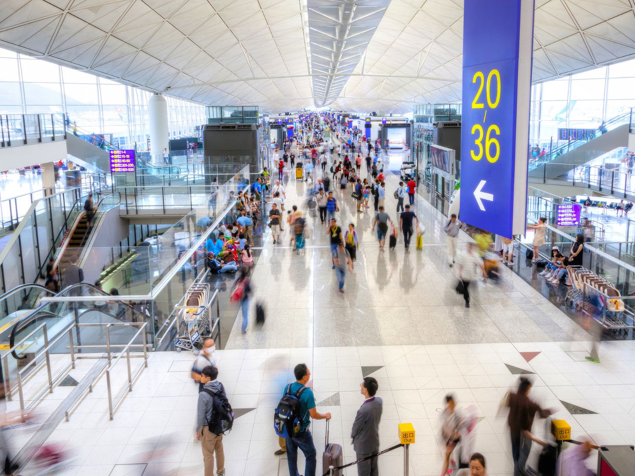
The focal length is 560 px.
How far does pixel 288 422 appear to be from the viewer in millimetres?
5364

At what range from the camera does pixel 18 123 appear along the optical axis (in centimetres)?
1905

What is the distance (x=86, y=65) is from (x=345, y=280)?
1575cm

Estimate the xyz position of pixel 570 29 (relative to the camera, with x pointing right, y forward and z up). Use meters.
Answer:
(9.82, 21.64, 8.08)

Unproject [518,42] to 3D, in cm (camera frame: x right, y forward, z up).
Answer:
(139, 388, 136)

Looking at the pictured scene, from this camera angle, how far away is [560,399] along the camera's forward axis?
764 cm

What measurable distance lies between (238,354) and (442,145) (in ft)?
84.4

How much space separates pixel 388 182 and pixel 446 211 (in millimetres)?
11917

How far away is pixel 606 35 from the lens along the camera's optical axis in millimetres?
20728

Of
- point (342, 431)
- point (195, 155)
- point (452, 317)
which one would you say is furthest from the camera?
point (195, 155)

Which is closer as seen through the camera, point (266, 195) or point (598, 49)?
point (598, 49)

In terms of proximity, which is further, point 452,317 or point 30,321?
point 452,317

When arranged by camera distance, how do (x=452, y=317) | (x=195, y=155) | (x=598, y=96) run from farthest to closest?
1. (x=195, y=155)
2. (x=598, y=96)
3. (x=452, y=317)

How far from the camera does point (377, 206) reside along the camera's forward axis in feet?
79.6

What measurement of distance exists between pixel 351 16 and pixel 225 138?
15449mm

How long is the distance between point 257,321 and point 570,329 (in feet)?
19.6

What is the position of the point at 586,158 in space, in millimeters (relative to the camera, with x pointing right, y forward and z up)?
(13250, 27450, 3937)

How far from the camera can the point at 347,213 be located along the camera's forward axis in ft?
79.0

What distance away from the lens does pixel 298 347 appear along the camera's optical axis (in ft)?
32.4

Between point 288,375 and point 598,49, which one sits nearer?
point 288,375

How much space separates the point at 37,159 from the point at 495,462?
19.2 m

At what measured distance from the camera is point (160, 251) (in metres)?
11.4

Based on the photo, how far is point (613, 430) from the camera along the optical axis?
6.81 metres
